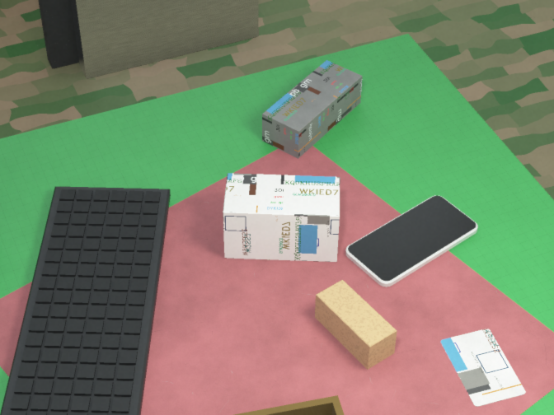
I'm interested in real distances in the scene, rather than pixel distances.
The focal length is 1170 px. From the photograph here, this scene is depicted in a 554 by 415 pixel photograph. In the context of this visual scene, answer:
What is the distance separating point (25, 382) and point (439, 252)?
45.4cm

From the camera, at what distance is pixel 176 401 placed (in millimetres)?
1125

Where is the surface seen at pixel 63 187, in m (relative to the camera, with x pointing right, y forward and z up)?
(-0.240, 1.321, 0.023)

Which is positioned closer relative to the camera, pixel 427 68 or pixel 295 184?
pixel 295 184

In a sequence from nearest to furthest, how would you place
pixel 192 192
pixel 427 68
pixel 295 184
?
pixel 295 184 → pixel 192 192 → pixel 427 68

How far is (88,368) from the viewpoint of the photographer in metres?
1.132

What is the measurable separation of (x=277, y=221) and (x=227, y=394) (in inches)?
7.66

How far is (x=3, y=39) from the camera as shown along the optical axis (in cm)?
272.6

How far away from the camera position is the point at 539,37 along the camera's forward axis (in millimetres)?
2745

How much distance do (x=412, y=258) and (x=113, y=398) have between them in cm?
35.5

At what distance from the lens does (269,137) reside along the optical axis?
1388 mm

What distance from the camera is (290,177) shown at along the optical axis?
125.2 centimetres

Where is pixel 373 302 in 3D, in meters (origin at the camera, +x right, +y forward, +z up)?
(0.100, 1.218, -0.099)

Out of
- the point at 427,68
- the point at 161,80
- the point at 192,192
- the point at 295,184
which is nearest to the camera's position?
the point at 295,184

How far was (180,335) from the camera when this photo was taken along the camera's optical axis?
46.61 inches

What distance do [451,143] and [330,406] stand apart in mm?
431

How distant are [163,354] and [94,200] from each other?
0.225 meters

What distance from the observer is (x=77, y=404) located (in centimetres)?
110.1

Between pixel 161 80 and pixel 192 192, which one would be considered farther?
pixel 161 80

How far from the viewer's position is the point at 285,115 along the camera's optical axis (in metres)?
1.368

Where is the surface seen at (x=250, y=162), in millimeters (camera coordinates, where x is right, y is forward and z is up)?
(-31, 1375, 53)

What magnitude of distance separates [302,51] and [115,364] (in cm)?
165.7
